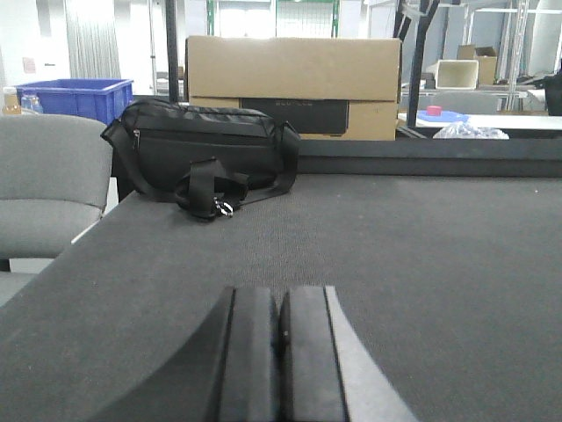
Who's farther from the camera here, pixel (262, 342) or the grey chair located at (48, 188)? grey chair located at (48, 188)
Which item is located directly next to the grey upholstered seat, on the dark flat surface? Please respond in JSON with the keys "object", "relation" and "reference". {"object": "black bag", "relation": "next to", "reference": "grey upholstered seat"}
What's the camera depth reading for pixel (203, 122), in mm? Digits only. 789
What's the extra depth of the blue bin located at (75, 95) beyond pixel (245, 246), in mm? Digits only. 847
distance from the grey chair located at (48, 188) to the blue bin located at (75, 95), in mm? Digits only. 388
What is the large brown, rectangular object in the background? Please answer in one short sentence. It is a cardboard box.
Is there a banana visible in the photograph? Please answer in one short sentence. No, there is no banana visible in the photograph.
